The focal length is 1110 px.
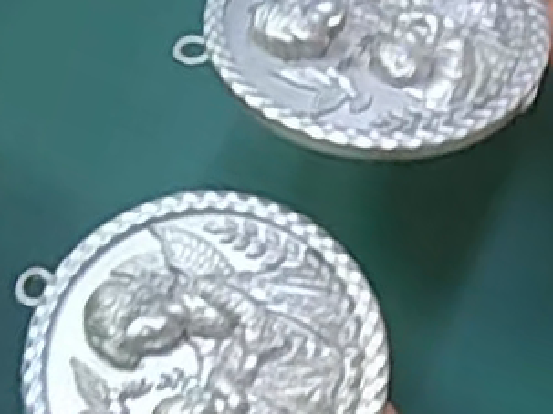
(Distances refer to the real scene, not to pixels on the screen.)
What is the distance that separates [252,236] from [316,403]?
0.132 feet

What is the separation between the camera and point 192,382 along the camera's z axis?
23.0 cm

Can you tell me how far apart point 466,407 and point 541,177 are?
76 mm

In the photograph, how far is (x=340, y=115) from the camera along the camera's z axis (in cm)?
23.3

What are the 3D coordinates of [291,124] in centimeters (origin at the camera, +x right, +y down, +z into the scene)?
(0.3, -1.7, 23.0)

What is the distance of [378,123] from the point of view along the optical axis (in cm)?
23.2

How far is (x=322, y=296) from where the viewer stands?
0.767 ft

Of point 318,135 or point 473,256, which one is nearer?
point 318,135

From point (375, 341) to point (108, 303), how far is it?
2.19 inches

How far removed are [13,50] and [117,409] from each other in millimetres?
158

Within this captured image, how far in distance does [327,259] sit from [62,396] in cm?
6.3

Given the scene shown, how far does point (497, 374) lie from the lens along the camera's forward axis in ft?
1.013

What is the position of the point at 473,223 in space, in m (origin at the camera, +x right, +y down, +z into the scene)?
(0.057, 0.005, 0.328)

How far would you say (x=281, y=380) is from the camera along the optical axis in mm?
225

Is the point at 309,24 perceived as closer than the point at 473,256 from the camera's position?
Yes

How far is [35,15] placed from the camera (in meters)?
0.352

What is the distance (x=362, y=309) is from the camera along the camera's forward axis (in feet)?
0.758

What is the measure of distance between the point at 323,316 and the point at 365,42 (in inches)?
2.43

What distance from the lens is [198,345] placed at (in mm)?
232

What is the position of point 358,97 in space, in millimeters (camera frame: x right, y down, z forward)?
(17, -23, 237)
